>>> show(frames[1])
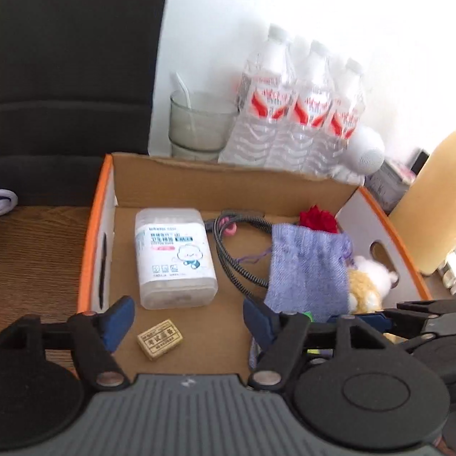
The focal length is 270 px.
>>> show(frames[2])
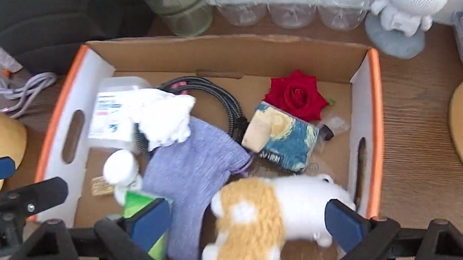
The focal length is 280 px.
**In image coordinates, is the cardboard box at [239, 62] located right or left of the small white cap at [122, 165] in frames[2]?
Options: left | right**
right

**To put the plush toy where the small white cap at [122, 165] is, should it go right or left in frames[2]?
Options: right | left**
left

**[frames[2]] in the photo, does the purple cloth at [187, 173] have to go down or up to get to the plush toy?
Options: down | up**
down

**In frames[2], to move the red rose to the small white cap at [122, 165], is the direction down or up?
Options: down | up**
down

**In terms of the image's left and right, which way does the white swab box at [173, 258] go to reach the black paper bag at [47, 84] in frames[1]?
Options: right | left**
left

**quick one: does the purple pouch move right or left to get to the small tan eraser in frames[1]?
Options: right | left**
left

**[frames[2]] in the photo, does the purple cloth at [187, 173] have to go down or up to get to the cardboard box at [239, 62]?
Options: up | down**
up

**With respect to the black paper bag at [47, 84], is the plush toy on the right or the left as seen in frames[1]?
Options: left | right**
right

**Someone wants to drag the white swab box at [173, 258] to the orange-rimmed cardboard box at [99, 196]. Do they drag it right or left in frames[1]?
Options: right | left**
left

